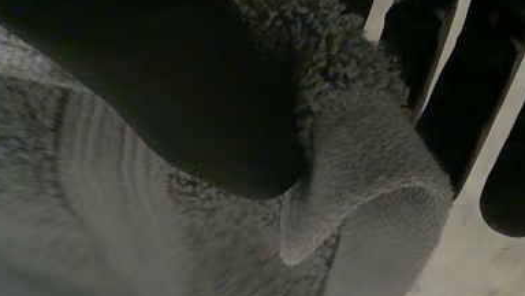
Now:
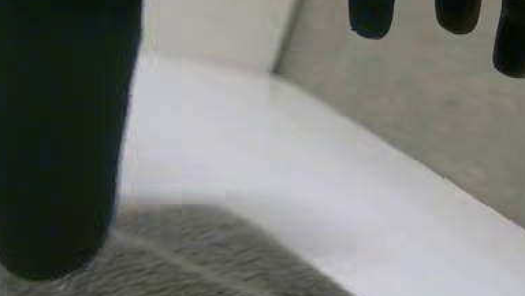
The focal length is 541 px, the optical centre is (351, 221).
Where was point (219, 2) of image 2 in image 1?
out of view
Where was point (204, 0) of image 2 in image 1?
out of view
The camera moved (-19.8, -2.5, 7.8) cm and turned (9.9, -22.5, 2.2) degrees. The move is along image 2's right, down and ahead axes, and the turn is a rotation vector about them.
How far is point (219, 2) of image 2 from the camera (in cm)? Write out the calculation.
Match in image 1: out of view, so can't triangulate
Depth by eye ≈ 77.5 cm
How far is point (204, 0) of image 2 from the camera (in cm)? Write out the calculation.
Match in image 1: out of view, so can't triangulate
Depth by eye ≈ 75.9 cm
